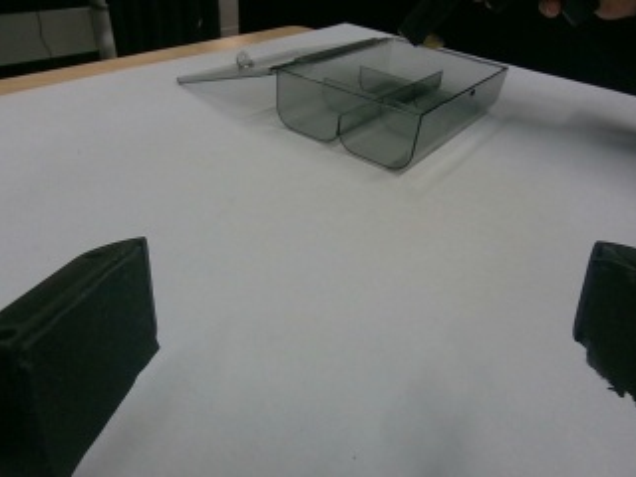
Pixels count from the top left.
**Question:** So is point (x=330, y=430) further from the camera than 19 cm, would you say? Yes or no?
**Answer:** No

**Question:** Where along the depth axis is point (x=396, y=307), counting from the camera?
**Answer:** 20.1 cm

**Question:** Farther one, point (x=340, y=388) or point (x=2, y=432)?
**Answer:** Point (x=340, y=388)

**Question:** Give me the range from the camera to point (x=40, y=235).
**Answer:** 22.0 cm

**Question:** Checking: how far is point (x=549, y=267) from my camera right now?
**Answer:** 23.5 cm

